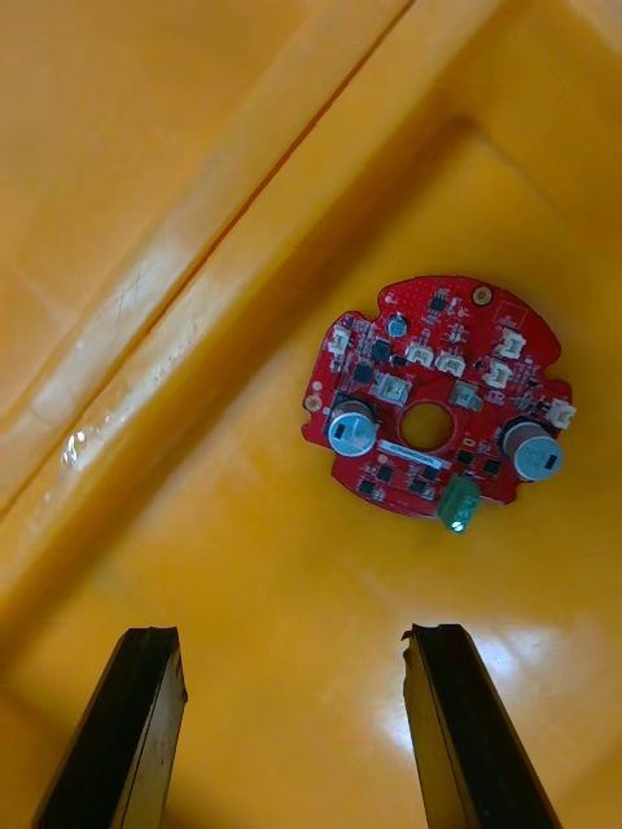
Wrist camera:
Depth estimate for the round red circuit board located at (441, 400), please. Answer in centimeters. 18 centimeters, roughly.
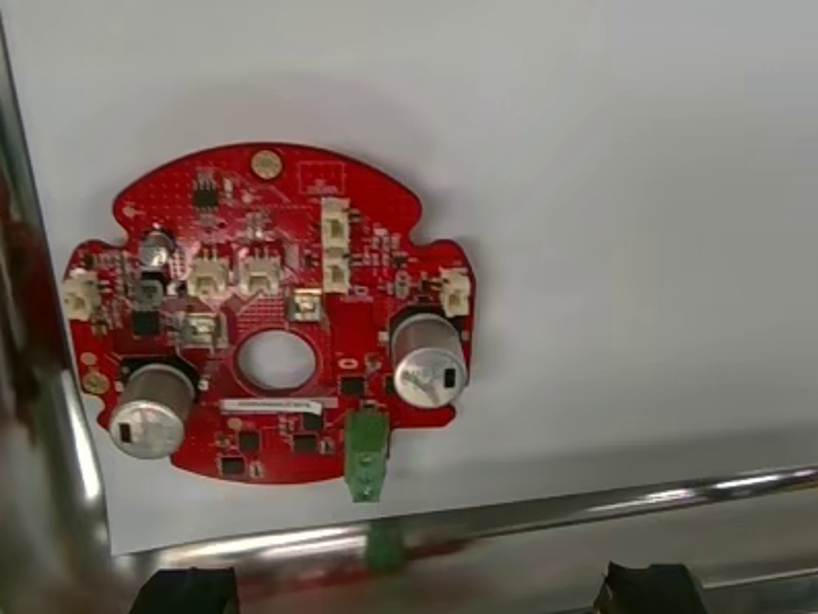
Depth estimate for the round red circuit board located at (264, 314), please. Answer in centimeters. 18 centimeters, roughly.
